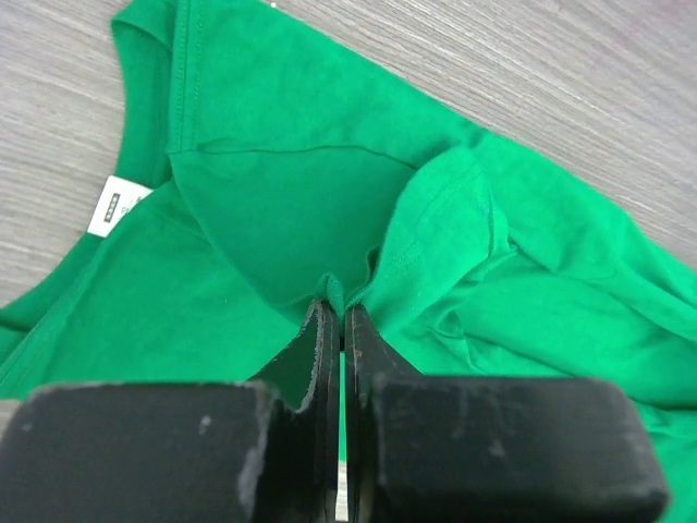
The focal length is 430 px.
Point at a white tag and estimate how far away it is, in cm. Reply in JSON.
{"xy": [122, 193], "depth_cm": 21.8}
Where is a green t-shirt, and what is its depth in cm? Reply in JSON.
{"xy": [308, 177], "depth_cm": 24.2}
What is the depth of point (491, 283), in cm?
29.1
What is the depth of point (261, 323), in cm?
24.4
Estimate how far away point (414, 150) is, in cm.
26.1
